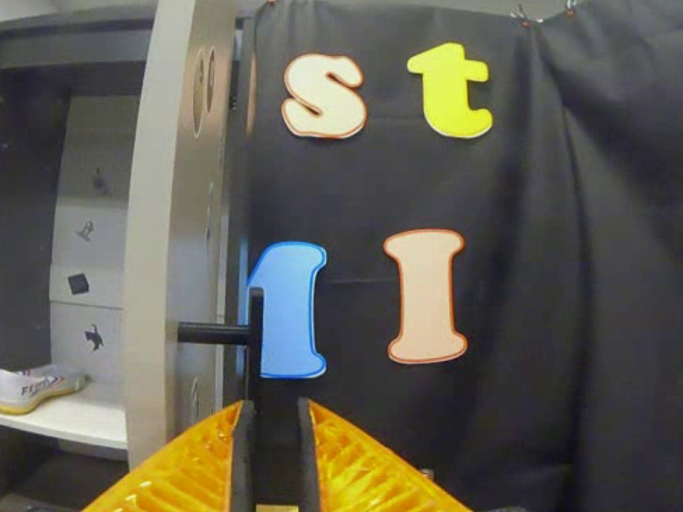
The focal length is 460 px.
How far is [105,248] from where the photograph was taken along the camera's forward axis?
0.736m

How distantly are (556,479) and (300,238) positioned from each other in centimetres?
81.2

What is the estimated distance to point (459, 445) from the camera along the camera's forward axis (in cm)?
91.0

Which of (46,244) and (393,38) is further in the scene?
(393,38)

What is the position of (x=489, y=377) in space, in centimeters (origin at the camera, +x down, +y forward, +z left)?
(29.5, 91.1, -31.7)

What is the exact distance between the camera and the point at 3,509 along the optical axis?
426 mm

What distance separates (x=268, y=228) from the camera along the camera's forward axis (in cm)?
94.8

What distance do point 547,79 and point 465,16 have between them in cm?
30.4

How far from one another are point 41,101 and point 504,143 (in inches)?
37.81

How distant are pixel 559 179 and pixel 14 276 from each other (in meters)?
1.053

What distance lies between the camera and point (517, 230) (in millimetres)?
944

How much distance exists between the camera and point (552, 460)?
0.792 m

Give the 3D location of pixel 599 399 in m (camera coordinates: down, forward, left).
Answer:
(0.309, 0.716, -0.484)

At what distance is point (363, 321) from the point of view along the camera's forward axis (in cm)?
94.2

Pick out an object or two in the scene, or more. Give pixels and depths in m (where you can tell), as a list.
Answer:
- shoe cabinet (16, 262): 0.584 m
- white shoe (34, 388): 0.510 m
- cabinet door (179, 164)
- dark bar handle (235, 335)

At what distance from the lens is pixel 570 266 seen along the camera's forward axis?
0.853 meters

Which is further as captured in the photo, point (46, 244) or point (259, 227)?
point (259, 227)
